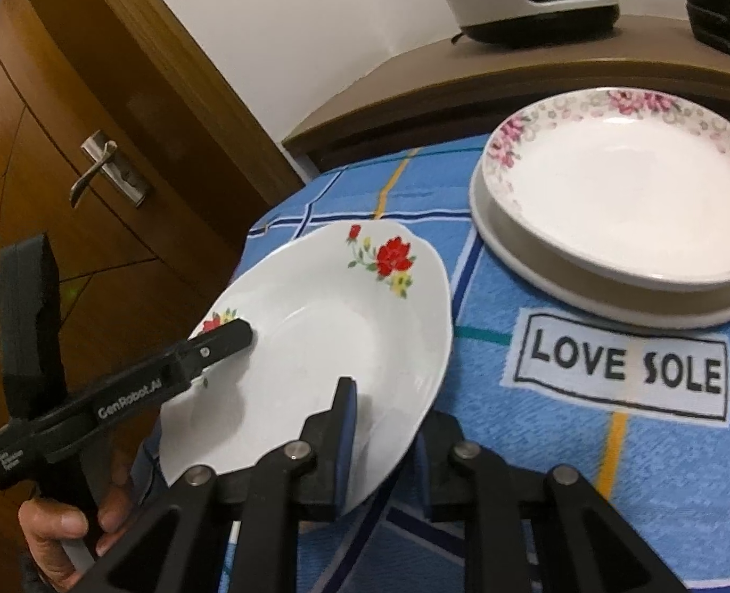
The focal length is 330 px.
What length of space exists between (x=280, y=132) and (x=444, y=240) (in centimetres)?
33.3

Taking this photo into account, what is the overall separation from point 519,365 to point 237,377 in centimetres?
15.3

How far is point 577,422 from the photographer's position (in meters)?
0.089

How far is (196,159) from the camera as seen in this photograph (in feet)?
1.222

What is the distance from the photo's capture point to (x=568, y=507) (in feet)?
0.165

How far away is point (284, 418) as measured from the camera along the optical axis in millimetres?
150

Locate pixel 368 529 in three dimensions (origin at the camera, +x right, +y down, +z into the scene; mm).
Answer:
(1, 88, 100)

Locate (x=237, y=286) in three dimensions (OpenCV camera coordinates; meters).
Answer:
(-0.088, -0.008, 0.214)

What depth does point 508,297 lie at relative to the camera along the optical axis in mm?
133

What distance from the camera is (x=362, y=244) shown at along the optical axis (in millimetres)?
177

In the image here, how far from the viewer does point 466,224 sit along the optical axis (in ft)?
0.578

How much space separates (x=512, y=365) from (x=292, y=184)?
38.0 cm

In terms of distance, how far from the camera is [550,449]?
0.291 ft

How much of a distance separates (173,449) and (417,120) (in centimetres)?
34.6

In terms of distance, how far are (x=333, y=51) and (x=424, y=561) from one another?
0.636m

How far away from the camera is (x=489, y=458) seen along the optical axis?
71 mm

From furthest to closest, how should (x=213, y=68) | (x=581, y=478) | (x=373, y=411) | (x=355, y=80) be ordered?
(x=355, y=80) → (x=213, y=68) → (x=373, y=411) → (x=581, y=478)

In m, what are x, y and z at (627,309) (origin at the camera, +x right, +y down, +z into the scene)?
(0.096, 0.004, 0.091)

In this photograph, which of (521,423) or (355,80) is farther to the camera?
(355,80)

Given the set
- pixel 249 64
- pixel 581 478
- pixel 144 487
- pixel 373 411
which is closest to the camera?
pixel 581 478

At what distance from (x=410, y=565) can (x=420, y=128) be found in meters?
0.351

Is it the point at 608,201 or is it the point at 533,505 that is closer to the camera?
the point at 533,505
